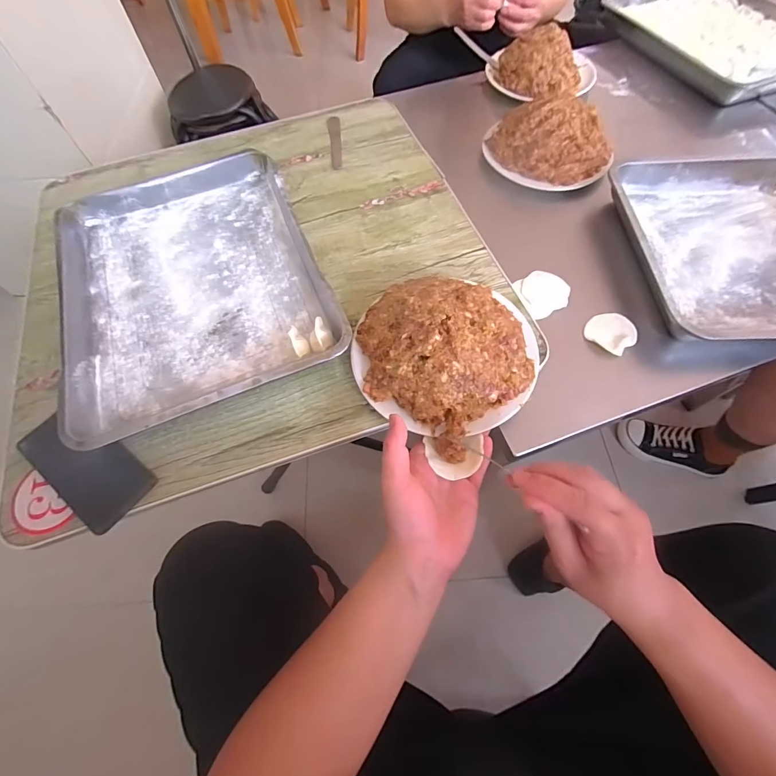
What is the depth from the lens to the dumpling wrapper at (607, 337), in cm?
50.7
